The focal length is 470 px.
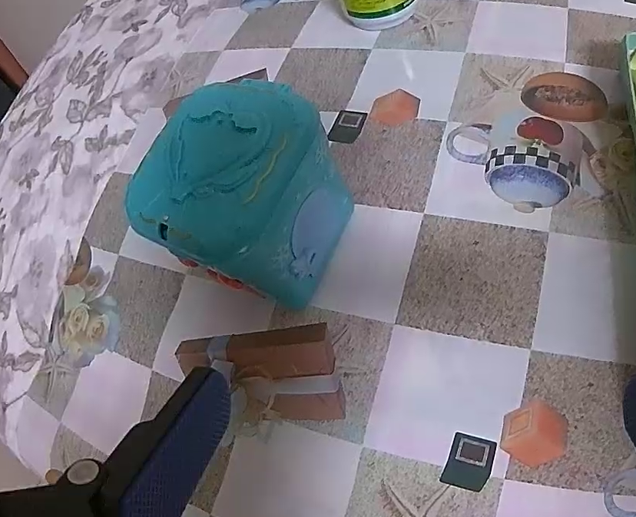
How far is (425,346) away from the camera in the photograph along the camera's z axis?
215mm

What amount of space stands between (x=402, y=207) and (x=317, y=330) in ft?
0.261

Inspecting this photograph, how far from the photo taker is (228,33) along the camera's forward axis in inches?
14.67

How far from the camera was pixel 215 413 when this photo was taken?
0.104 metres

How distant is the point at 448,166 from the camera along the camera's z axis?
0.812ft

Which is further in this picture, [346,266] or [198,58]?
[198,58]

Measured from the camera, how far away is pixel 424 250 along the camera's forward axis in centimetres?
23.4

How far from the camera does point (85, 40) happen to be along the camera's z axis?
48.7 cm

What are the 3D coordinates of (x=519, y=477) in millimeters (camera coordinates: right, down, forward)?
(83, 97, 176)

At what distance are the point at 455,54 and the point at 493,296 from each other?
16.8 cm

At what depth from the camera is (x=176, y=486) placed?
0.277ft

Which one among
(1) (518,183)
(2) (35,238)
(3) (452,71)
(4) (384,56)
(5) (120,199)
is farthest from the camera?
(2) (35,238)

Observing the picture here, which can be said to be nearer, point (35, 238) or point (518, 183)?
point (518, 183)

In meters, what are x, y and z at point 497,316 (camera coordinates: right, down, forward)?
(0.083, 0.028, 0.208)

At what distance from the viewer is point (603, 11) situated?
253 mm

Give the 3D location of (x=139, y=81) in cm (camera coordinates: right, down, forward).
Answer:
(-17.1, -15.6, 39.1)

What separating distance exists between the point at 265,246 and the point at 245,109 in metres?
0.059

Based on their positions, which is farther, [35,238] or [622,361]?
[35,238]

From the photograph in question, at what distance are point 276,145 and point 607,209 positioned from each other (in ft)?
0.544

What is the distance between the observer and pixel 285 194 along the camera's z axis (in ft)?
0.604

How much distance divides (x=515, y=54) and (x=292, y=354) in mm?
228

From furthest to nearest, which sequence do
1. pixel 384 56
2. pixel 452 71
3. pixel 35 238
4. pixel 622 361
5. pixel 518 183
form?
pixel 35 238 > pixel 384 56 > pixel 452 71 > pixel 518 183 > pixel 622 361

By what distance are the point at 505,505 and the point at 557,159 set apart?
17.8 centimetres
